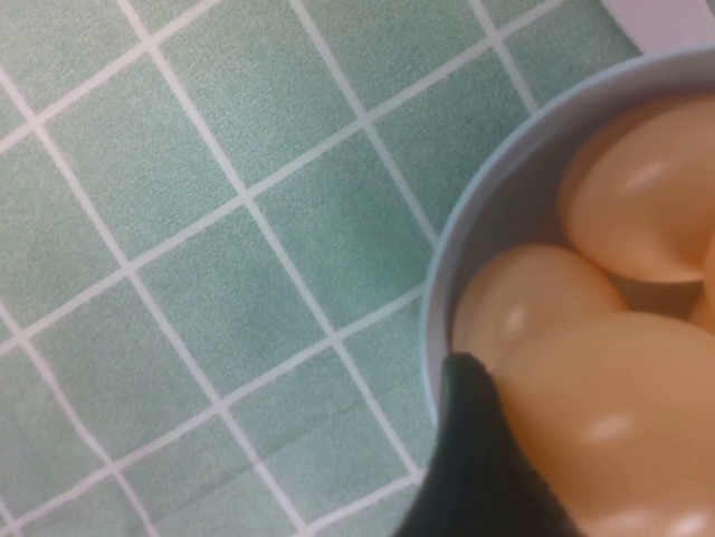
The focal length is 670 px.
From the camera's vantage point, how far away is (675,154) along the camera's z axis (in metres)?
0.14

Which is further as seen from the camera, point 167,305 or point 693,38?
point 167,305

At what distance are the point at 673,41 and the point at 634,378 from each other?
0.361 ft

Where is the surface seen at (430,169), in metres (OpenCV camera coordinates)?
(0.022, -0.029, 0.184)

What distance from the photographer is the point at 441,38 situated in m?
0.18

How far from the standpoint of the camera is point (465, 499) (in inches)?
2.72

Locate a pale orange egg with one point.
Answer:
(610, 431)

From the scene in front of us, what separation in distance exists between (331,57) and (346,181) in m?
0.03

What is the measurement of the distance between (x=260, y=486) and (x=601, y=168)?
0.434 ft

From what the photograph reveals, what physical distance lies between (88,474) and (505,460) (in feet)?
0.55

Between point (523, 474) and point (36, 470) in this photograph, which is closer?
point (523, 474)

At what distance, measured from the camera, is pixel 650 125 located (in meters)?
0.14

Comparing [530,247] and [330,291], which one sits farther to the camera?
[330,291]

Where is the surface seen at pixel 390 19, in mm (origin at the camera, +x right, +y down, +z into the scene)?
(11, -67, 178)

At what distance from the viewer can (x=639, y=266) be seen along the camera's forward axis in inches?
5.92

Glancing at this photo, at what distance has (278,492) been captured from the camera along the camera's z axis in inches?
8.08

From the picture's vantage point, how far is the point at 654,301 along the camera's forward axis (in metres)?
0.17

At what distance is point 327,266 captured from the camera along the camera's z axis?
0.19 meters
